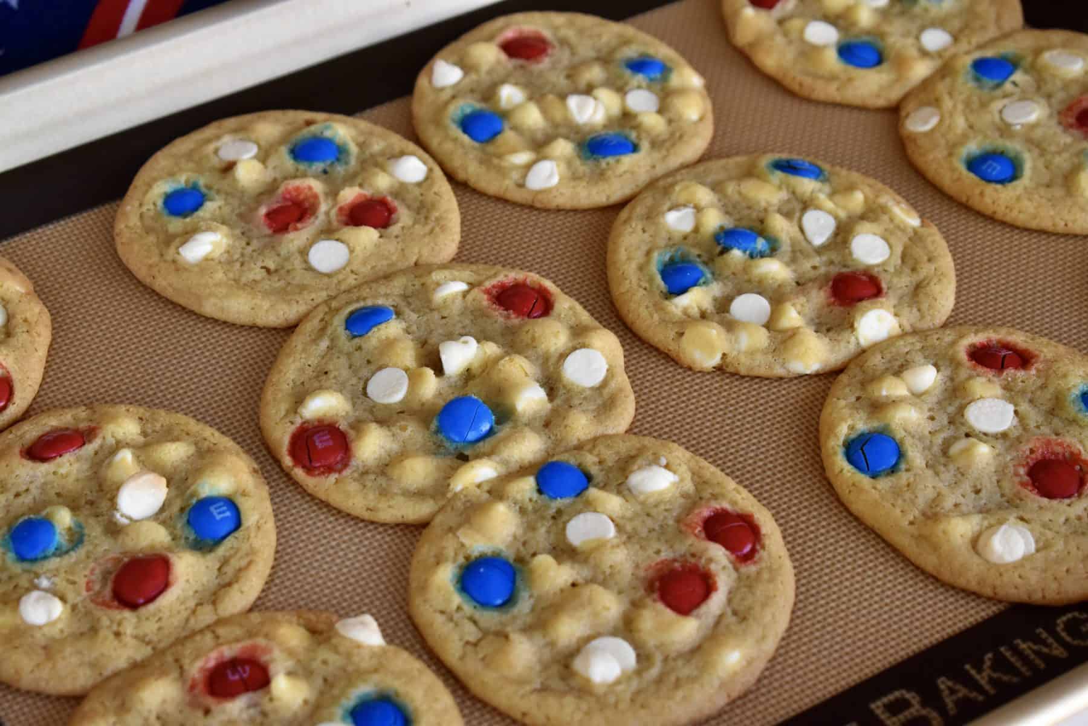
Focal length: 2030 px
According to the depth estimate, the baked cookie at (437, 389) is 442 millimetres from the camera.
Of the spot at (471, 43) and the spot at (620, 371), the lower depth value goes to the spot at (620, 371).
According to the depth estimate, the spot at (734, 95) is 521 millimetres from the camera.
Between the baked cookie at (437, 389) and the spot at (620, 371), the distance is 41 millimetres.
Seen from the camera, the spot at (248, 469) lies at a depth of 430 millimetres.
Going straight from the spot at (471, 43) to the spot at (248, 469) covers 142 millimetres.
